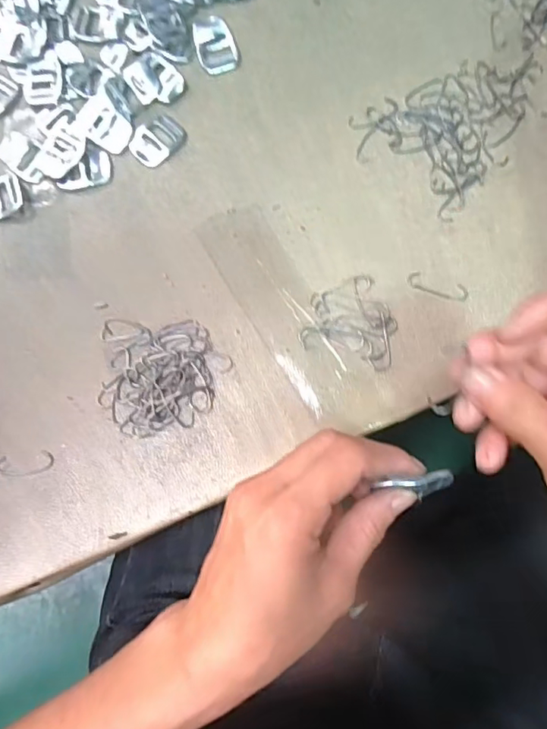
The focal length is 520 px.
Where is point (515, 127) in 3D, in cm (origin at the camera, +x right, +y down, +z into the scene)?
(17.5, -17.1, 37.4)

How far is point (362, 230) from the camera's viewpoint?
36.3 cm

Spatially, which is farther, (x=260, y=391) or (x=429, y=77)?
(x=429, y=77)

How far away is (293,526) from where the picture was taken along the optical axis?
0.199 metres

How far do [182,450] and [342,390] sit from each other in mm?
111

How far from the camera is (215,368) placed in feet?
1.131

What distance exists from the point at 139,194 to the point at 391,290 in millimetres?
189

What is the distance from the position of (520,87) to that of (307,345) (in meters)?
0.249

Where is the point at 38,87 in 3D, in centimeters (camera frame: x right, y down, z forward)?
(-17.4, -20.5, 38.4)

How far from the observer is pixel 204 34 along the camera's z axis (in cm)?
38.8

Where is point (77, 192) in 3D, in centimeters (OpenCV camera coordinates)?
(-13.8, -12.2, 36.7)

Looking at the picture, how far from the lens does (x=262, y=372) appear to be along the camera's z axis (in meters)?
0.345

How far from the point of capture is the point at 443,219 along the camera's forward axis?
363mm

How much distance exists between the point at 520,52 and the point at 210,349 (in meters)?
0.317

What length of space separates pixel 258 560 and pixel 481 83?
0.369m

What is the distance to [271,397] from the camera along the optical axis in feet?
1.121

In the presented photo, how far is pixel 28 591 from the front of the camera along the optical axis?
0.331 metres

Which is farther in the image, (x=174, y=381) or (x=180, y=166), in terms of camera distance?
(x=180, y=166)

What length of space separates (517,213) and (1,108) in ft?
1.249

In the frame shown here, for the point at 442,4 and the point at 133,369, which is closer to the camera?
the point at 133,369

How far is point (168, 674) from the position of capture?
0.697 feet
